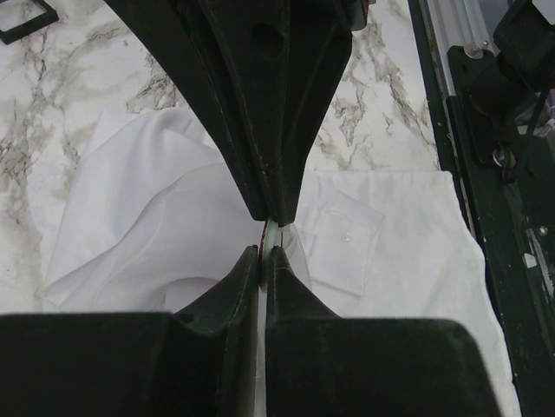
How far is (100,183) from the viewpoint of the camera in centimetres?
33.0

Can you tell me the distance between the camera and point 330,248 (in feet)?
1.130

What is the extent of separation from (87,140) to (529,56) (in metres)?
0.467

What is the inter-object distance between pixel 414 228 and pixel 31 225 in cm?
38.1

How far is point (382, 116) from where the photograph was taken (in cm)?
42.7

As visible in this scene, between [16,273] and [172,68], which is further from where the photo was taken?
[16,273]

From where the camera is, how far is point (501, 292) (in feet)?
1.176

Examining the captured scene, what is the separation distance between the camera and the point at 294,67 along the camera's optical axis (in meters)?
0.113

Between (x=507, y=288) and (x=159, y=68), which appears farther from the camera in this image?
(x=159, y=68)

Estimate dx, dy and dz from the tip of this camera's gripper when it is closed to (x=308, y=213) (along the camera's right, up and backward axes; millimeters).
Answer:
(36, 18, -204)

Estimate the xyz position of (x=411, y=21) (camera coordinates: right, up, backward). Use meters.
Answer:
(0.200, 0.290, -0.510)

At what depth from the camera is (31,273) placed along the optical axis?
296 mm

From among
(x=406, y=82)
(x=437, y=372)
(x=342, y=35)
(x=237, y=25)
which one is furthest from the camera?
(x=406, y=82)

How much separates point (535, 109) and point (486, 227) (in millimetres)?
157

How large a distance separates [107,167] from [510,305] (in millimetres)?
439

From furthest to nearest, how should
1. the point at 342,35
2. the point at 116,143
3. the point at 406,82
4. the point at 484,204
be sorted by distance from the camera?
the point at 406,82, the point at 484,204, the point at 116,143, the point at 342,35

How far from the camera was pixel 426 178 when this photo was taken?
15.40 inches

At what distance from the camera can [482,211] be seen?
0.395 m

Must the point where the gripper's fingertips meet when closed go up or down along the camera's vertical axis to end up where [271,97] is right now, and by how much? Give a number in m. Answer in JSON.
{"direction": "up", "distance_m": 0.051}

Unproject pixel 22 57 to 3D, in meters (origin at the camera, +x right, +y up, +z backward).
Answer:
(-0.293, 0.176, -0.382)

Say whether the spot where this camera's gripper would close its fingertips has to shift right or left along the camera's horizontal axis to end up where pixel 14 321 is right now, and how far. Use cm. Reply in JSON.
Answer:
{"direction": "left", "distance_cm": 2.0}

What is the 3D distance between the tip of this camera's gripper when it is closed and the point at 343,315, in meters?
0.200

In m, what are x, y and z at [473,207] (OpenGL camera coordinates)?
(0.229, 0.006, -0.399)

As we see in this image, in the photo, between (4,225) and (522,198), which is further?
(522,198)

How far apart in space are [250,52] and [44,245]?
0.312 meters

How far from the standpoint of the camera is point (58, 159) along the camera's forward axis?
1.120ft

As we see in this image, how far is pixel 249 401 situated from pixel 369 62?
475 millimetres
